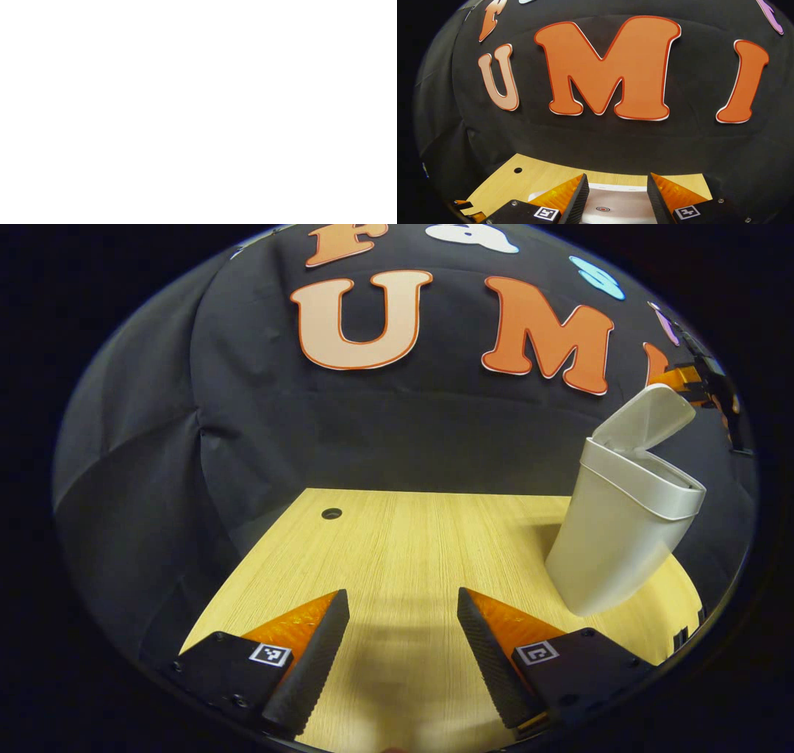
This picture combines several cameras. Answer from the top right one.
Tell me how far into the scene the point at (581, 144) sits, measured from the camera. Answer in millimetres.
474
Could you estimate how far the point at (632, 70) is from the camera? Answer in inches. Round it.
11
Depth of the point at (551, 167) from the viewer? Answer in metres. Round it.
0.64
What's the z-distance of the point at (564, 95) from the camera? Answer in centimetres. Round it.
37
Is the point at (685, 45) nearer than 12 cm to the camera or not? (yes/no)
No
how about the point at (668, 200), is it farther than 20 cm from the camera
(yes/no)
No
